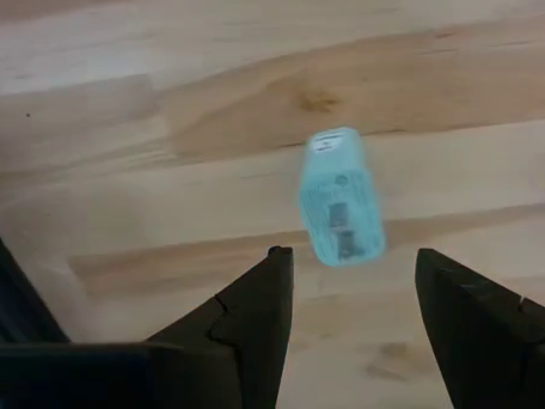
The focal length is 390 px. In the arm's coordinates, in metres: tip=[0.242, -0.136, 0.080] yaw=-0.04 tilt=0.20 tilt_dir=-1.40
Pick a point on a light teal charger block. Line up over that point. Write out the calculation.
Light teal charger block: pixel (337, 195)
Going straight down, the gripper lands at: (343, 190)
Error right in the picture ~ -0.002 m
Error up in the picture ~ -0.002 m
Picture right, in the arm's axes = (cos(yaw), sin(yaw)) = (cos(-0.04), sin(-0.04)) = (0.999, -0.040)
Picture up, in the arm's axes = (-sin(yaw), cos(yaw)) = (0.040, 0.999)
Move = error right * picture right + error up * picture up = -0.002 * (0.999, -0.040) + (-0.002) * (0.040, 0.999) = (-0.002, -0.002) m
New position = tip + move = (0.242, -0.136) + (-0.002, -0.002) = (0.240, -0.138) m
Length of the move = sqrt((-0.002)**2 + (-0.002)**2) = 0.003 m
Lined up already (within 0.02 m)? 0.003 < 0.02, so yes
